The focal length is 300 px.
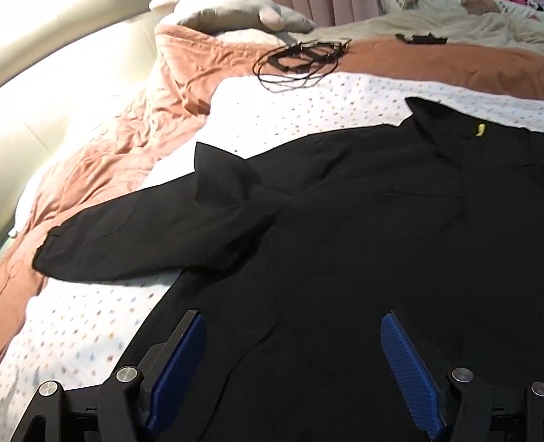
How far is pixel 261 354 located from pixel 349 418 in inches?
3.17

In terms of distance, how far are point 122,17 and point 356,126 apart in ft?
3.654

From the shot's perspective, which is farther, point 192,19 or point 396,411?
point 192,19

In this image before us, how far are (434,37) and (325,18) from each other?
2.681 ft

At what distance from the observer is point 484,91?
42.3 cm

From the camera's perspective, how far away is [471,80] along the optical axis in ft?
1.417

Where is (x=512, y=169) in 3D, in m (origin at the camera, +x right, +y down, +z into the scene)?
(0.287, -0.068, 0.267)

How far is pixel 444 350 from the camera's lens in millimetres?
163

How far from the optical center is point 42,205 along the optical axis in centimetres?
55.8

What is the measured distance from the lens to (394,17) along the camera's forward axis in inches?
31.78

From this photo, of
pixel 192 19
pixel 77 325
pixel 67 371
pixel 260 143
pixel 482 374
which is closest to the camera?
pixel 482 374

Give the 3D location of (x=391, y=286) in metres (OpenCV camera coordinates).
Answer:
(0.094, 0.051, 0.216)

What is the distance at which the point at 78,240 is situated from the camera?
16.51 inches

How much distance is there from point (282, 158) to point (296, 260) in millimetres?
187

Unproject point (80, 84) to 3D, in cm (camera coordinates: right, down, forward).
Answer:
(-64.5, -46.5, 76.2)

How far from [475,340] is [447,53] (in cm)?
58.8

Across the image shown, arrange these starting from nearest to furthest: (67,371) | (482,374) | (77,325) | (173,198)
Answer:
(482,374), (67,371), (77,325), (173,198)

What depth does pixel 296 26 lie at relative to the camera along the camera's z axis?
90.1 cm

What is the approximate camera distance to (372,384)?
0.163m

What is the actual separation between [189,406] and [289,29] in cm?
107.6

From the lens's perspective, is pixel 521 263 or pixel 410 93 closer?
pixel 521 263

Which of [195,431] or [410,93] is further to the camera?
[410,93]

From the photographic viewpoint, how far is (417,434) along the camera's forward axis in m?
0.127
